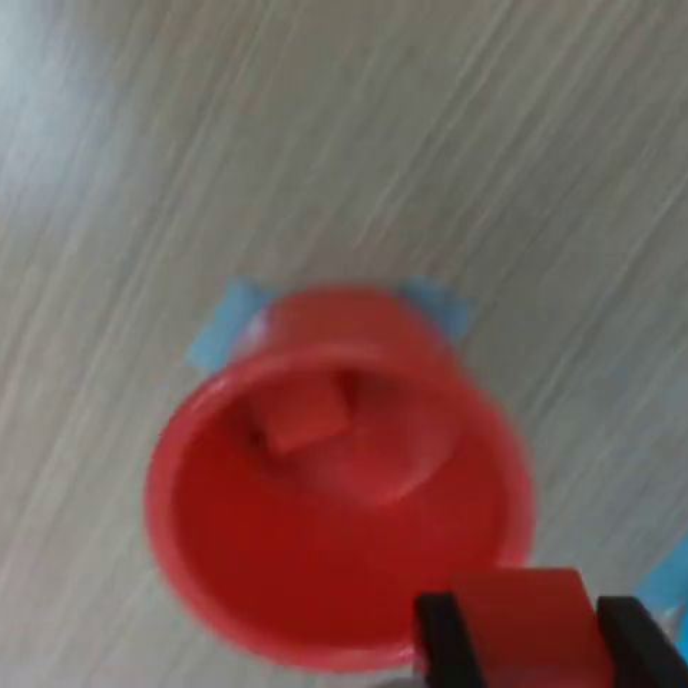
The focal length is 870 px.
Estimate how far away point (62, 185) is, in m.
0.258
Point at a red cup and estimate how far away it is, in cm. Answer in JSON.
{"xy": [338, 473], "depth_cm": 28.8}
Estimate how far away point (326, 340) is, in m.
0.204
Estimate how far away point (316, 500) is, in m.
0.286
